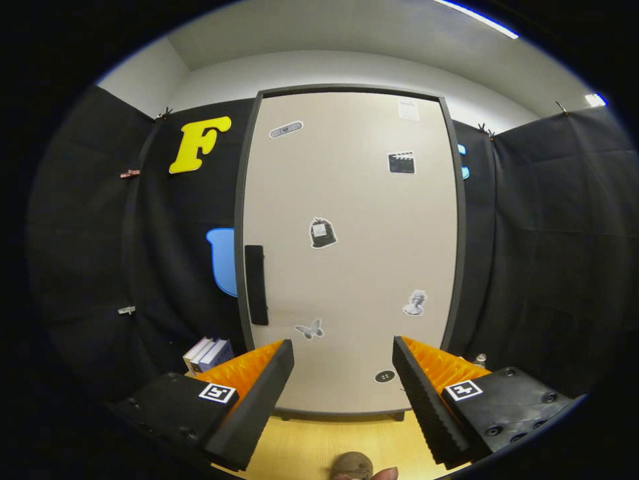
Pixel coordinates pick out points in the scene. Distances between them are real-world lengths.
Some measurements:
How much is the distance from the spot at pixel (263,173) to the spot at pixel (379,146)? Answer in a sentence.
The spot at pixel (263,173) and the spot at pixel (379,146) are 18.8 cm apart.
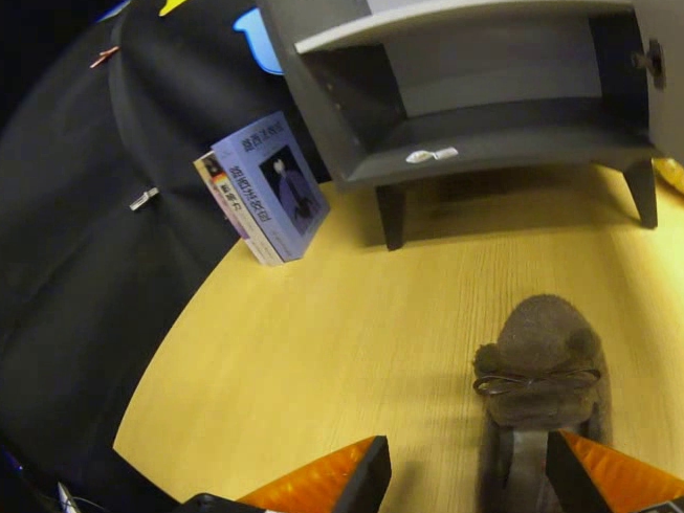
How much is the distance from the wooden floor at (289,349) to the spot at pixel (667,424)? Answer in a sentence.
The wooden floor at (289,349) and the spot at pixel (667,424) are 38.5 cm apart.
